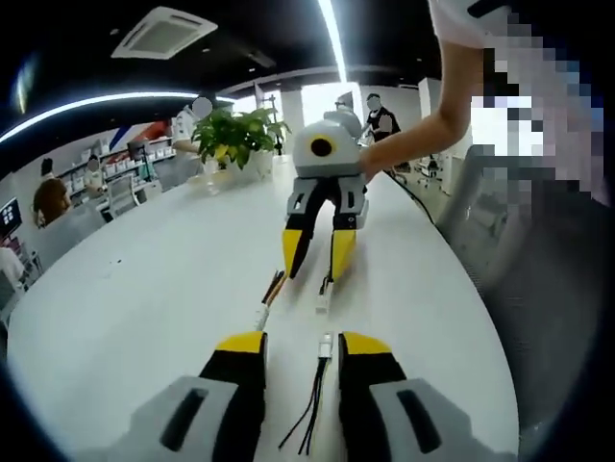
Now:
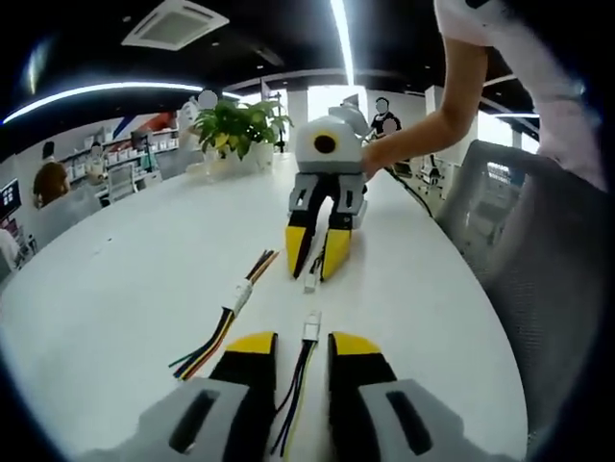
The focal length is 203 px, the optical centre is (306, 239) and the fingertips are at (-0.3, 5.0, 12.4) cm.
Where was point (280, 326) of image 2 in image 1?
[294, 344]
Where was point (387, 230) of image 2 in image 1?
[390, 236]
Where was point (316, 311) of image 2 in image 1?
[330, 331]
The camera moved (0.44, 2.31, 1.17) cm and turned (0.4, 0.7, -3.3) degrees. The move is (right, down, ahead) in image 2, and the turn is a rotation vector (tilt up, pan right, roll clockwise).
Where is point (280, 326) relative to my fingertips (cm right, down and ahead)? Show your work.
Match in image 1: (294, 344)
Lens distortion: too large to triangulate
Depth ≈ 13.5 cm
Right of the camera ≈ -1.9 cm
Down from the camera ≈ 6.2 cm
From the fingertips = (right, down, depth) - fingertips = (-1.9, 6.2, 13.5) - (-0.3, 5.0, 12.4) = (-1.6, 1.2, 1.1) cm
Would closing now pinch that exact spot? maybe
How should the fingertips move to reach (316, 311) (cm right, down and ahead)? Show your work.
Match in image 1: (330, 331)
Lens distortion: too large to triangulate
Depth ≈ 14.7 cm
Right of the camera ≈ 0.7 cm
Down from the camera ≈ 5.5 cm
From the fingertips = (right, down, depth) - fingertips = (0.7, 5.5, 14.7) - (-0.3, 5.0, 12.4) = (1.0, 0.5, 2.3) cm
Would closing now pinch that exact spot? no
